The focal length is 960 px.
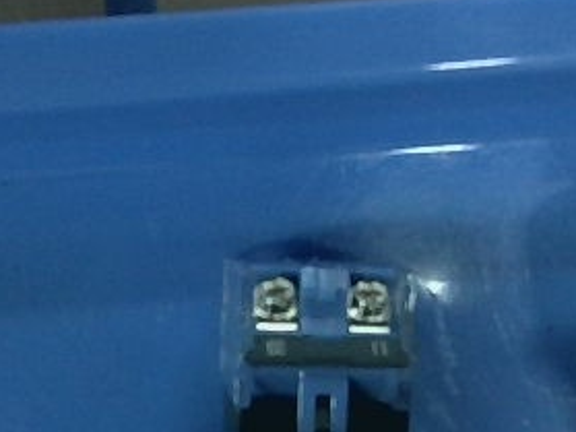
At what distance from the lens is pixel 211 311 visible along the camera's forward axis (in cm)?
19.1

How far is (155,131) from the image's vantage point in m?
0.174

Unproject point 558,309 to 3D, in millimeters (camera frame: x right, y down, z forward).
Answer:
(55, 19, 201)

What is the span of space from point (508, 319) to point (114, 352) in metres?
0.081

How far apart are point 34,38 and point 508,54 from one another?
0.262ft

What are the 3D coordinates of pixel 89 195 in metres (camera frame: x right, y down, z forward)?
(-0.039, -0.004, 0.186)

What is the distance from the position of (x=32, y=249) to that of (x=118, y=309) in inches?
0.82

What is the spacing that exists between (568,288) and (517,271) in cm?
1.1

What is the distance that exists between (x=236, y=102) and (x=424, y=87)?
1.29 inches

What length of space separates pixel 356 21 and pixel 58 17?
6.1 centimetres

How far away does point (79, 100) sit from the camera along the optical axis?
6.27 inches

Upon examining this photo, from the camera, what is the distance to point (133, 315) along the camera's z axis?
0.619 ft

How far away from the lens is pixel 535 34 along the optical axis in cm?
16.9

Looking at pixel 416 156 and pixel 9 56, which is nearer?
pixel 9 56

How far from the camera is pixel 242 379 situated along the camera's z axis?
161 mm

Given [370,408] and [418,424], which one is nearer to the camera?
[370,408]

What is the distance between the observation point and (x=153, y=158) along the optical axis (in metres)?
0.186

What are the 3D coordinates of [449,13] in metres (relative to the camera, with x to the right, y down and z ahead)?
(0.027, -0.034, 0.166)

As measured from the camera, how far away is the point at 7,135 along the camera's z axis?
0.166m

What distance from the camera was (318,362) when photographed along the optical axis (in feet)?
0.528

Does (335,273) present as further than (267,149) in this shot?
No
